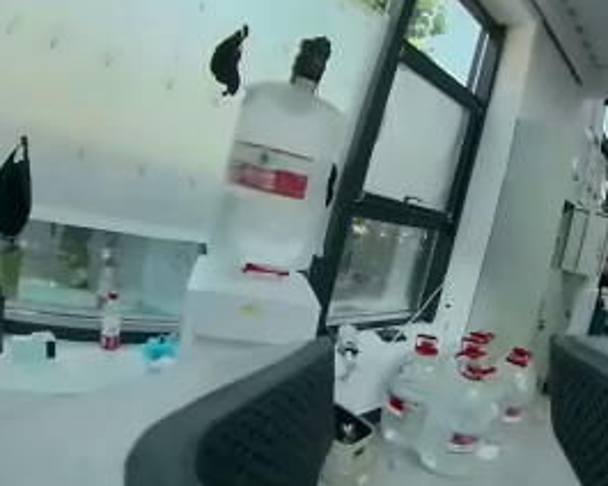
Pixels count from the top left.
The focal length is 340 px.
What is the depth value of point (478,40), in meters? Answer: 1.920 meters
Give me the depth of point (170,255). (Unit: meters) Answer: 1.408 meters
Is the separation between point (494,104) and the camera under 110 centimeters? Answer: no
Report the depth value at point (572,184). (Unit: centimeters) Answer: 151.9 centimeters
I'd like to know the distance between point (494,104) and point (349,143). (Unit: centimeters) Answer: 115.7 centimeters
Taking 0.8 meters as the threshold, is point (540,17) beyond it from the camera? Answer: yes
